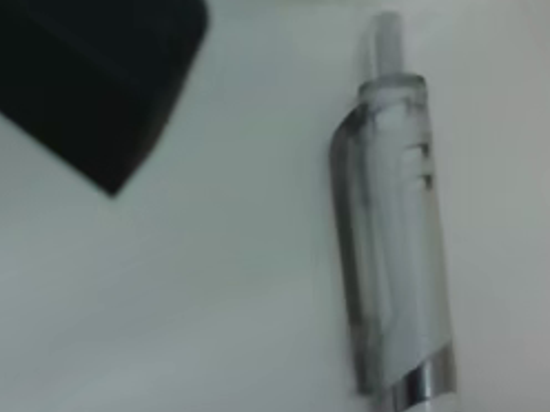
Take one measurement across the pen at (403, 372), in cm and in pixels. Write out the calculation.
Real size ≈ 1.4 cm
Opposite edges: (357, 377), (452, 367)
Size in pixels = sqrt((452 - 357)^2 + (377 - 367)^2) = 96 px
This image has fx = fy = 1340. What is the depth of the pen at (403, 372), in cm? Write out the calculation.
Depth = focal length * real size / size in pixels = 1340 * 1.4 / 96 = 19.5 cm
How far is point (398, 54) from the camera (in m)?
0.22
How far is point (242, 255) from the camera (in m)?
0.21
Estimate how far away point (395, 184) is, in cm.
21.3
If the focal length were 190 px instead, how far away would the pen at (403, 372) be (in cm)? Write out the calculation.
Depth = focal length * real size / size in pixels = 190 * 1.4 / 96 = 2.8 cm
